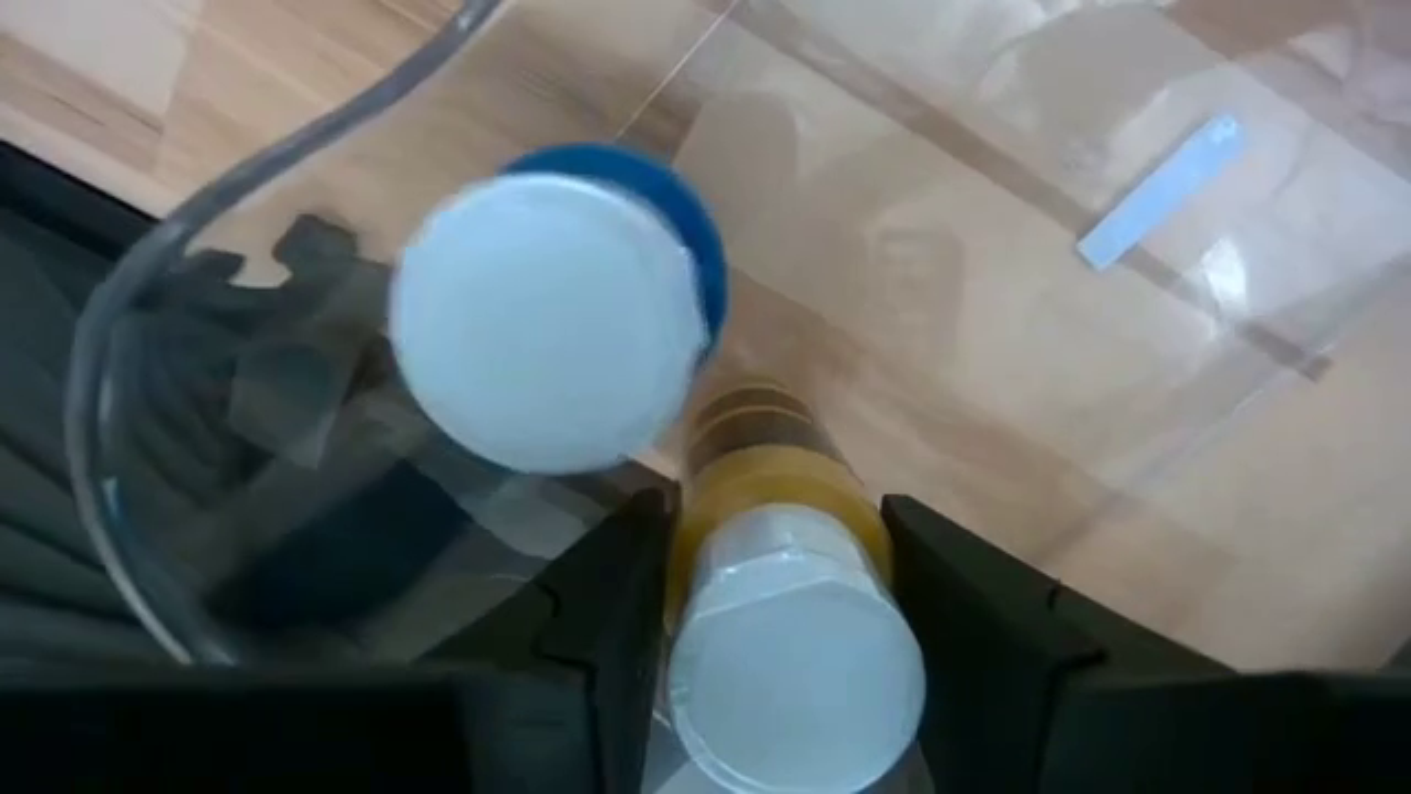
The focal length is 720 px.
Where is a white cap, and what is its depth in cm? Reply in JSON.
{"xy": [796, 673], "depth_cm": 7.3}
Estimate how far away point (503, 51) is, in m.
0.147
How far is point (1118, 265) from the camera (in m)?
0.160
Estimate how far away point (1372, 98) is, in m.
0.149
